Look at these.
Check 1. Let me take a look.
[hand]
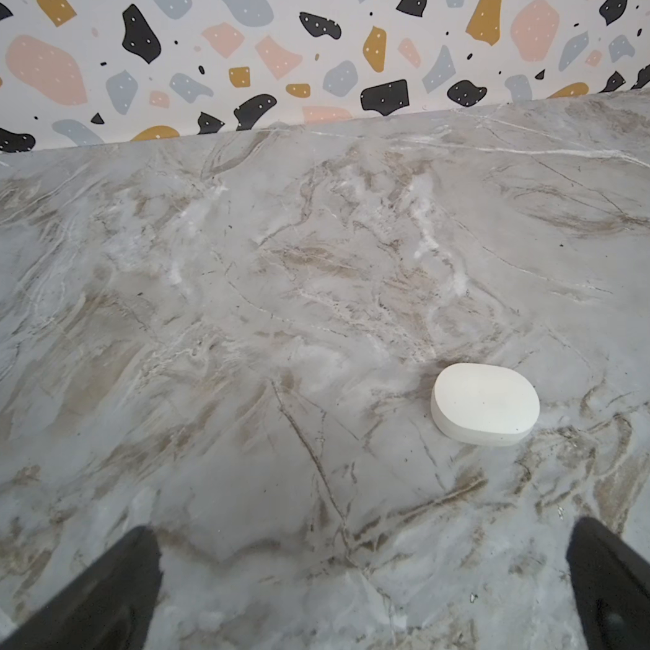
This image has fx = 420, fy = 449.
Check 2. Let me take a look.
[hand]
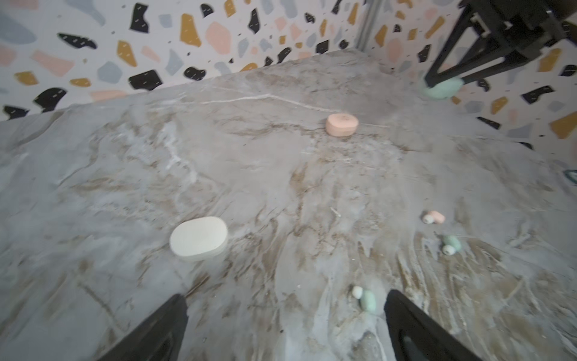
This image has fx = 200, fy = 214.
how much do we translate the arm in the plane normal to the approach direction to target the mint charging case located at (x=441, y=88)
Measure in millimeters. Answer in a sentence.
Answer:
Shift it 216mm right and 82mm up.
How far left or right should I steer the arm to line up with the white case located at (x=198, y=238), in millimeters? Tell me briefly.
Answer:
From here, 91mm left.
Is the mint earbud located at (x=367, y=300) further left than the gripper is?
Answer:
No.
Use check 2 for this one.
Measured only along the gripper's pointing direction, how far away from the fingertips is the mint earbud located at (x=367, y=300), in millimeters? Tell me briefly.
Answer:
Looks like 80mm.
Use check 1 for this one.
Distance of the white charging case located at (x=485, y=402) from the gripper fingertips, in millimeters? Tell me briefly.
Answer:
approx 156mm
